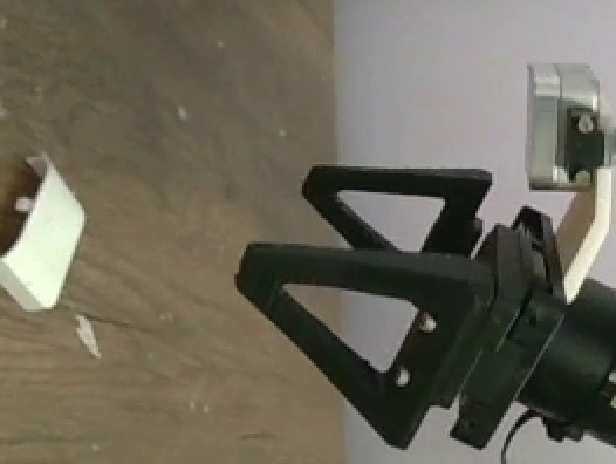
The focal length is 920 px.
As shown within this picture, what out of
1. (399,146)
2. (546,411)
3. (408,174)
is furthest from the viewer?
(399,146)

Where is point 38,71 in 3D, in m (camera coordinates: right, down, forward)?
(-0.111, -0.067, 0.407)

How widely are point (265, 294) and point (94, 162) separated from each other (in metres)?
0.17

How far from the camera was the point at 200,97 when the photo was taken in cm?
56.7

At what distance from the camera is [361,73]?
0.92 metres

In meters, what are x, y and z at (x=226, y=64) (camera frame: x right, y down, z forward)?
(-0.051, -0.108, 0.616)

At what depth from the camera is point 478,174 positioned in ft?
1.27

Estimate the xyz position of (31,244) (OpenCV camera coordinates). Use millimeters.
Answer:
(-104, 5, 370)

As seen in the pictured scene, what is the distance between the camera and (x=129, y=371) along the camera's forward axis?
452 millimetres

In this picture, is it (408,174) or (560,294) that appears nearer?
(560,294)

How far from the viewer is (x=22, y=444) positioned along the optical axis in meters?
0.37

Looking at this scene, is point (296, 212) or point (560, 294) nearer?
point (560, 294)

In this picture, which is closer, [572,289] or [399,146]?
[572,289]

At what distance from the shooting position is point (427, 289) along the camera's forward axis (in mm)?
286

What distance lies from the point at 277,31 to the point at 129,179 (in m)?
0.29

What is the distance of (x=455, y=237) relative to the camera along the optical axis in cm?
39.1

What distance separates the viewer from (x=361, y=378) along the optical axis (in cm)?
30.1

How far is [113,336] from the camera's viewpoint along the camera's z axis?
44.1 cm

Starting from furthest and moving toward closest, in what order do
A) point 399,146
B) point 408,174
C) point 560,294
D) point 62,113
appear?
point 399,146
point 62,113
point 408,174
point 560,294

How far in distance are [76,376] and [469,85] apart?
575 mm

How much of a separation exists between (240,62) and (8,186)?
0.29 metres

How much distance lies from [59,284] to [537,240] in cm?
19.2

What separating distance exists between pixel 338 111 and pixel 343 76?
0.04 m
